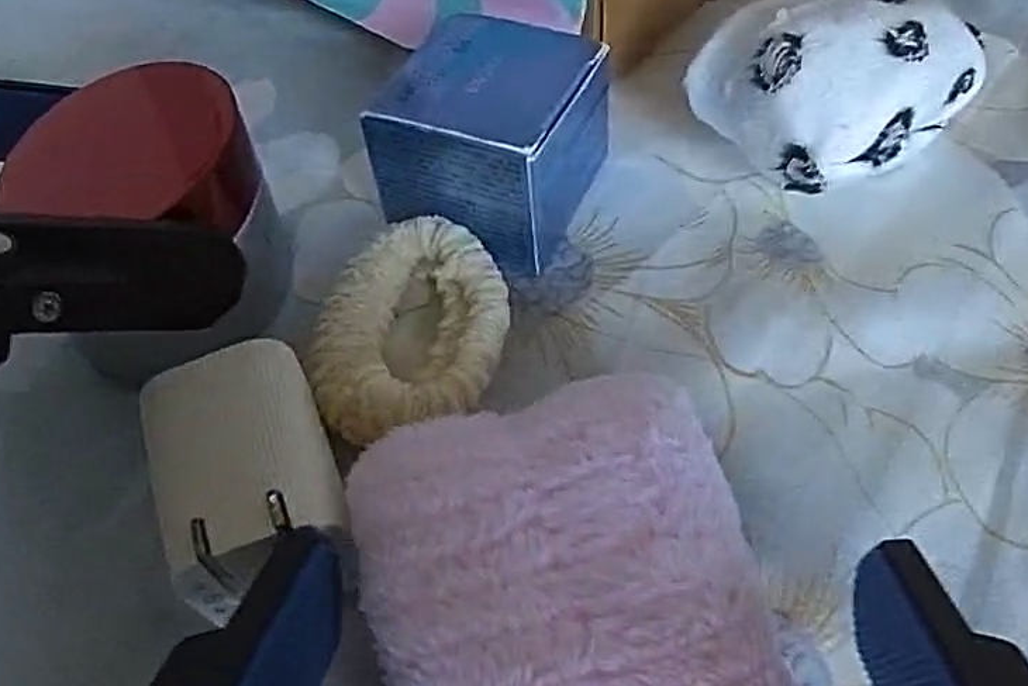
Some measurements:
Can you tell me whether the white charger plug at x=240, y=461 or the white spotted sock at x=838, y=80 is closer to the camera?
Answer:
the white charger plug
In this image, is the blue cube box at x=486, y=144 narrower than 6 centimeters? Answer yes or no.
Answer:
yes
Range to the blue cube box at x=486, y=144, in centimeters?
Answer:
15.1 centimeters
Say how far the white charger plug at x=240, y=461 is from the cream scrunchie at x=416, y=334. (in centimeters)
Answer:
4.6 centimeters
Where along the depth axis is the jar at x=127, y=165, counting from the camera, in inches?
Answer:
5.3 inches
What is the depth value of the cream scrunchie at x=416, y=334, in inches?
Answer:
6.2 inches
